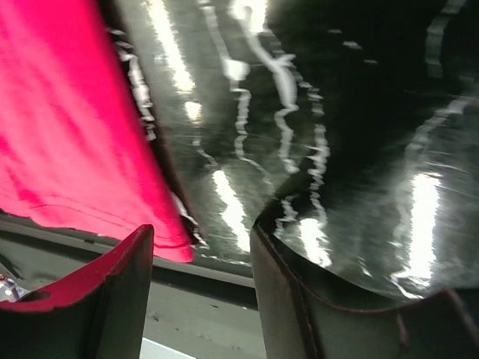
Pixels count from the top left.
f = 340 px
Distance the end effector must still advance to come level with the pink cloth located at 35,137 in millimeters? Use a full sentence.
In the gripper's forward direction, the gap from the tips to the pink cloth located at 35,137 measures 48 millimeters.
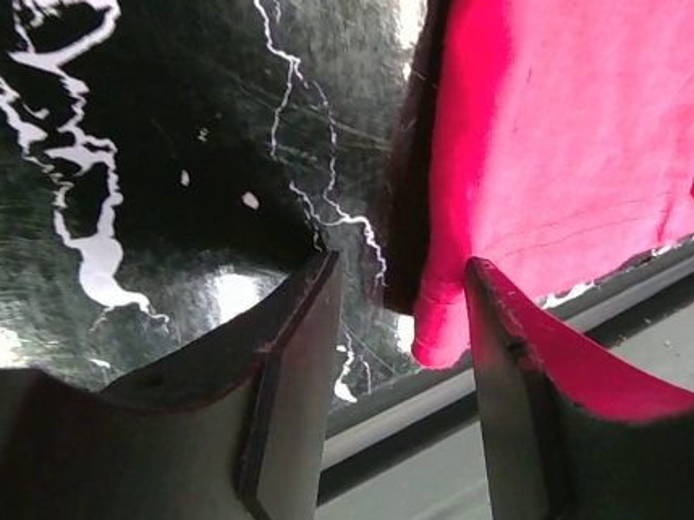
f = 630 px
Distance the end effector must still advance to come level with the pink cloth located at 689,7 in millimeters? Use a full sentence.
In the gripper's forward direction, the gap from the tips to the pink cloth located at 689,7 measures 63 millimeters.
